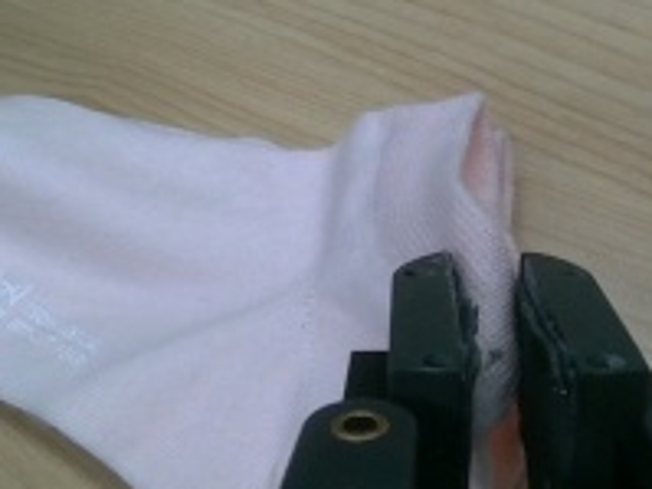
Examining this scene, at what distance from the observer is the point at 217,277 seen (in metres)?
0.13

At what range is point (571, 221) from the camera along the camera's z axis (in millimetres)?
140

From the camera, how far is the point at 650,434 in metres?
0.07

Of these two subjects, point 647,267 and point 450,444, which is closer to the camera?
point 450,444

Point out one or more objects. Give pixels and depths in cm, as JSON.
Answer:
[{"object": "sock", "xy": [145, 277], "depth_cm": 14.5}]

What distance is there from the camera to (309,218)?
129mm

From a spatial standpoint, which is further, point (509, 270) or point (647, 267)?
point (647, 267)

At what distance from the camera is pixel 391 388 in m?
0.07

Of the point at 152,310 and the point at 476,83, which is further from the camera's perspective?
the point at 476,83

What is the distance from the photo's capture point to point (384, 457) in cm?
6.5

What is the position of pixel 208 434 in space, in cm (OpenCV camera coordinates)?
(-1.6, 2.7, 10.4)

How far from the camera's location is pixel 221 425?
104 mm

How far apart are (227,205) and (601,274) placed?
0.07 m

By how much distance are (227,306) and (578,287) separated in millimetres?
61

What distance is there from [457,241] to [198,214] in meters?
0.06

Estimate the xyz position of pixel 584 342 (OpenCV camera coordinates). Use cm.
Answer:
(2.9, 1.1, 7.6)

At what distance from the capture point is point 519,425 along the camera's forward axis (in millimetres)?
90

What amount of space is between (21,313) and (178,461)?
0.07 meters
